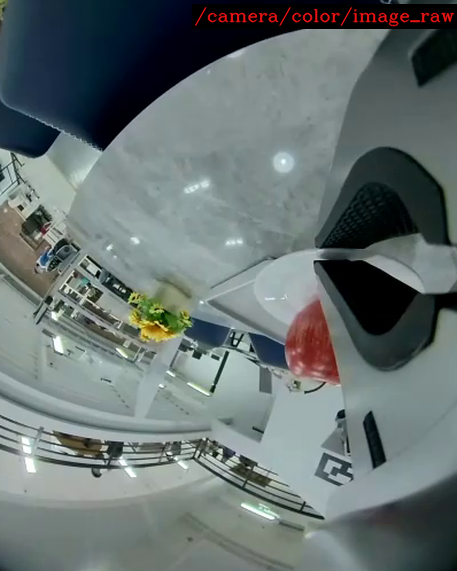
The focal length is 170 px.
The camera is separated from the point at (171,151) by 14 cm.
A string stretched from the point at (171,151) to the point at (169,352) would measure 331 cm.
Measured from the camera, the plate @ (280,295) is 16 cm away.
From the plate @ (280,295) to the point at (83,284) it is 286 cm.
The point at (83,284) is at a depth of 208 cm.
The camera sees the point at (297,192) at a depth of 14 cm.
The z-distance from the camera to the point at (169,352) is 300 cm.
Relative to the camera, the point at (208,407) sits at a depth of 481 cm.
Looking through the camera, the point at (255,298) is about 35 cm away.
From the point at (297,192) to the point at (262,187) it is 4 cm.
